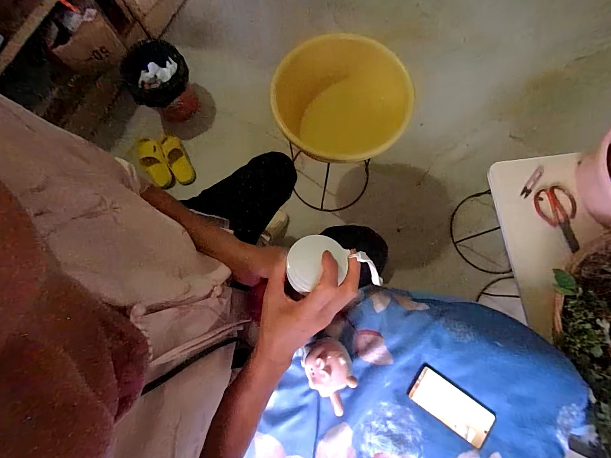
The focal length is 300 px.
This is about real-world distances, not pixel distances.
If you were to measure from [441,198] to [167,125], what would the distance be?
50.33 inches

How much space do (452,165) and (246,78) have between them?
1.081 meters

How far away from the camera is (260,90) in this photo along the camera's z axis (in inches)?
58.51

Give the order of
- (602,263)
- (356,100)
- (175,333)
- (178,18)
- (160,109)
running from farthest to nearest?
1. (178,18)
2. (160,109)
3. (356,100)
4. (602,263)
5. (175,333)

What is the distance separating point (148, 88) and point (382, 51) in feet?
3.236

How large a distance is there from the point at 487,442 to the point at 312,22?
194.0 cm

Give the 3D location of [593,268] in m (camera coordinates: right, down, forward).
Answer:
(0.707, 0.096, 0.728)

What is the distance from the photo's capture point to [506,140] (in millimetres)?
1239

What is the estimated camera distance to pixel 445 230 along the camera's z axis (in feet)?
4.144

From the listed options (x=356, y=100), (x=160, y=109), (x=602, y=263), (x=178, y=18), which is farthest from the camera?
(x=178, y=18)

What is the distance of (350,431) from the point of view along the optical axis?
22.90 inches

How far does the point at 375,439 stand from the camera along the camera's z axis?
1.918 feet

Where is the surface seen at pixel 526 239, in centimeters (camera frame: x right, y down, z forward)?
(61.0, 2.8, 81.7)

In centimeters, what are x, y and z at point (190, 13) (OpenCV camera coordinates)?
(-56.1, -105.5, 145.0)

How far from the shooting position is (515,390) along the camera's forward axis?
1.942 feet

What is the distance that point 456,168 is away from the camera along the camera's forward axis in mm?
1264

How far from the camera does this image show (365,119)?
3.137 feet

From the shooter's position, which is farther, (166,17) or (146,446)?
(166,17)

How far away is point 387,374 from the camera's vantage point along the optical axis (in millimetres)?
606

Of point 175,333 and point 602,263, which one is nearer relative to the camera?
point 175,333

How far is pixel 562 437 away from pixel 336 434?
431 millimetres

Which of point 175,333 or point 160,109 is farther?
point 160,109

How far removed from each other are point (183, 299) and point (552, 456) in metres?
0.744
